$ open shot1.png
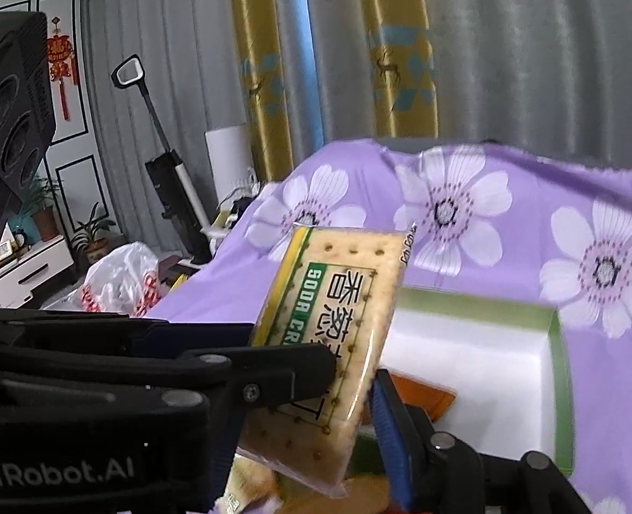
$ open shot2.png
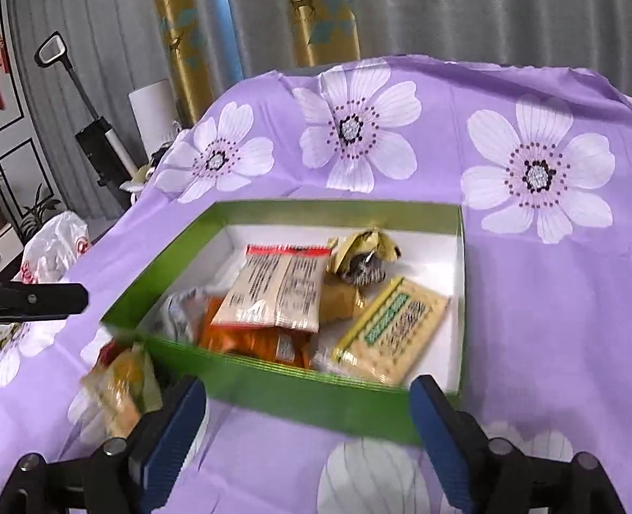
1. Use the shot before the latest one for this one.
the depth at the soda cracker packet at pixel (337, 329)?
Approx. 11.6 centimetres
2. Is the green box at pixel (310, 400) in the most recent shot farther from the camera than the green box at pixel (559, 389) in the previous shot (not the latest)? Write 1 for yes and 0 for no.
0
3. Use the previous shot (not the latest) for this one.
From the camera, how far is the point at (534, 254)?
Approx. 44.0 centimetres
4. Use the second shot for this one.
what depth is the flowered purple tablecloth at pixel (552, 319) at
Approx. 23.2 centimetres
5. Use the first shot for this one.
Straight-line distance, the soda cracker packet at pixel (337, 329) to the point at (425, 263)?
Approx. 49.5 centimetres
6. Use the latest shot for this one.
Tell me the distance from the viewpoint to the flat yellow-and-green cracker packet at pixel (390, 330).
Approx. 23.8 centimetres
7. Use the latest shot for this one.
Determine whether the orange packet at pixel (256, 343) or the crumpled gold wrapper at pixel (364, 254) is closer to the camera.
The orange packet
